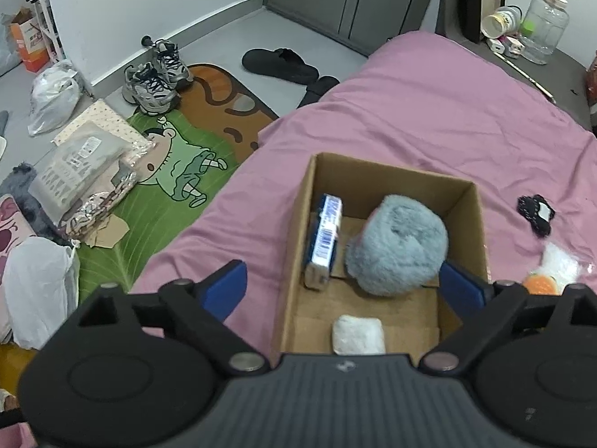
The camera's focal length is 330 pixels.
> If the camera had to face the open cardboard box near 476,227 squarely, which way would it rotate, left or right?
right
> If a grasp were aimed at the exact centre of this view, on which side of the gripper would the fluffy grey-blue plush ball be, right or left?
right
